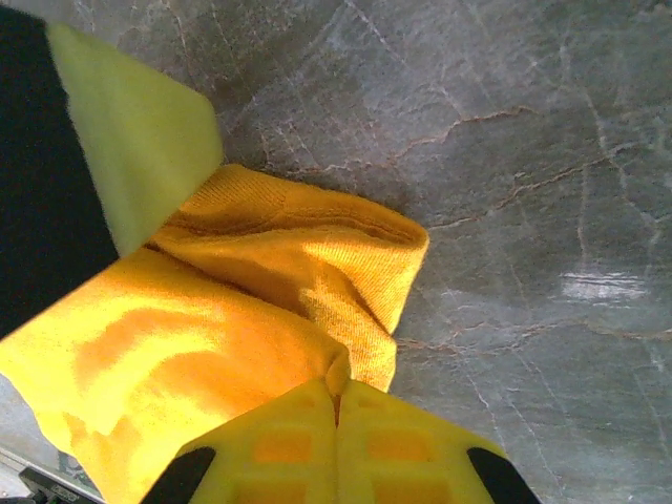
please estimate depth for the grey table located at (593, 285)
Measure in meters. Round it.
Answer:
0.09 m
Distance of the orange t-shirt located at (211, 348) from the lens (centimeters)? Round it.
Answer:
12 cm
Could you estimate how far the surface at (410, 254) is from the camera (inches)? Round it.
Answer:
4 in
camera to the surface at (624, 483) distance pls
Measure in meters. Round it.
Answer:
0.11 m
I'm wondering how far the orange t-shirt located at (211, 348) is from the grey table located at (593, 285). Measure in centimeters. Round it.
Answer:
10 cm
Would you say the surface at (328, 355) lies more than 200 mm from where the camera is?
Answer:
nope
